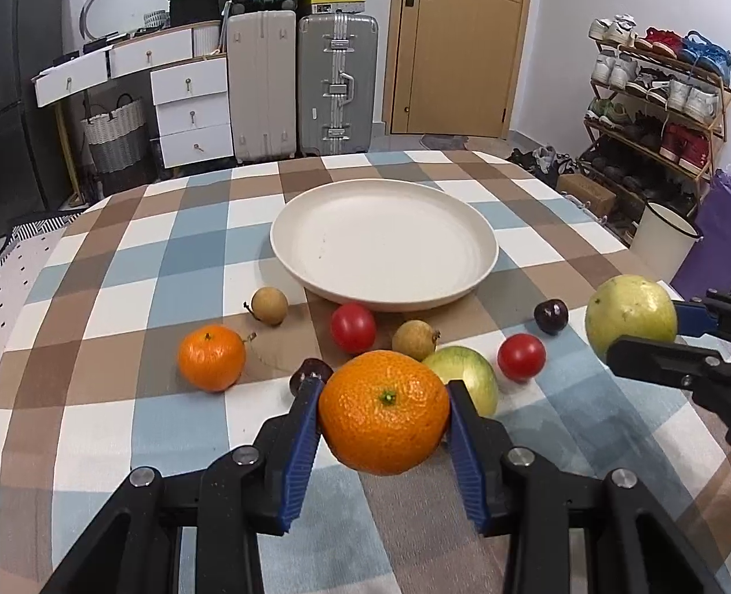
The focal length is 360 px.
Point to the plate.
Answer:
[468, 280]

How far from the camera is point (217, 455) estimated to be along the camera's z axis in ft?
0.644

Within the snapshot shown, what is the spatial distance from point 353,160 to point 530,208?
29.3 cm

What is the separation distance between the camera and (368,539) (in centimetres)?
16.5

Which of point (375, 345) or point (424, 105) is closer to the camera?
point (375, 345)

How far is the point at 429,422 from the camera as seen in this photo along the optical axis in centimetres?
9.9

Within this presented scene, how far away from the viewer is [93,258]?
1.139 feet

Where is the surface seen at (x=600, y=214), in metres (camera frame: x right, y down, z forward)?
(1.122, -0.397, 1.409)

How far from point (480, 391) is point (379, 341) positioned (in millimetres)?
105

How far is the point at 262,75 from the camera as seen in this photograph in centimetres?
132.6

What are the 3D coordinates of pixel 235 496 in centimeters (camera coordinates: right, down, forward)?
(-2.8, 4.1, 6.2)

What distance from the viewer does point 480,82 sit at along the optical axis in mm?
2218

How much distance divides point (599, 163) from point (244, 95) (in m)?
1.811

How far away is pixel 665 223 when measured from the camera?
3.142 ft

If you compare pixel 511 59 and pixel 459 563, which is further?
pixel 511 59

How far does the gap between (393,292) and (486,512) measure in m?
0.259

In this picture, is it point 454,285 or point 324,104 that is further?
point 324,104

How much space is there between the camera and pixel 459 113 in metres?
2.367
